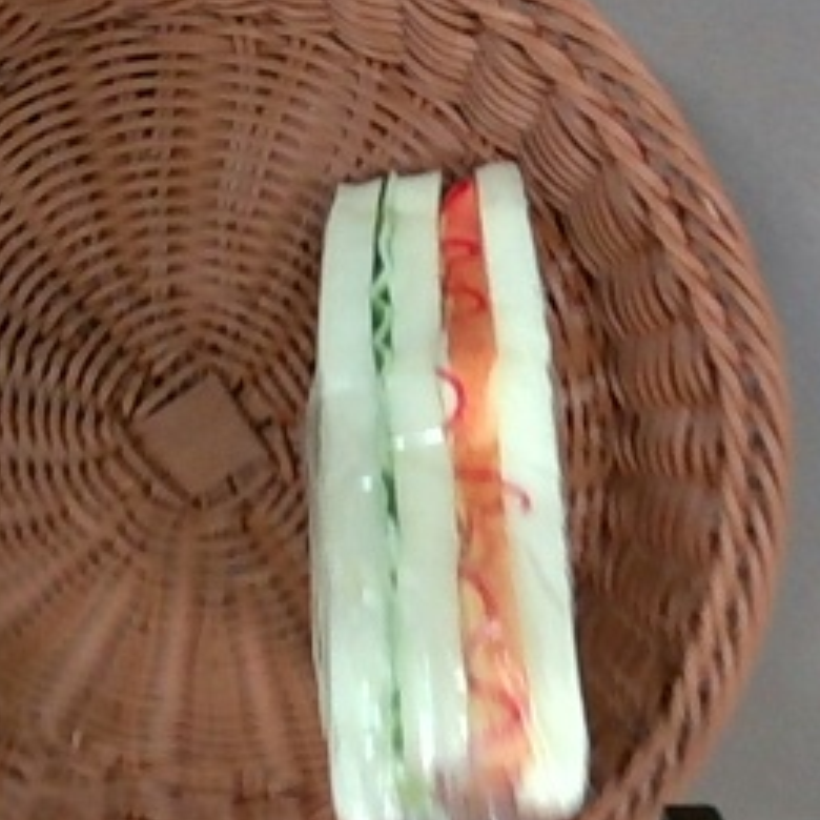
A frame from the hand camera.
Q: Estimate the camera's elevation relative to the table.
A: 0.325m
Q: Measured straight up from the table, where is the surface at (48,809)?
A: 0.032m
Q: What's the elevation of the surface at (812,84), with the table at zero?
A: 0.000m
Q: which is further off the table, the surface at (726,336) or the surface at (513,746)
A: the surface at (513,746)
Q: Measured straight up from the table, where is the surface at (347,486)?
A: 0.094m
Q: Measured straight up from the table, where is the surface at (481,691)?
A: 0.111m
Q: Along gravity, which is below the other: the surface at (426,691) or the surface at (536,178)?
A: the surface at (536,178)
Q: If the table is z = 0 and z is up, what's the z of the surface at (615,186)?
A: 0.044m
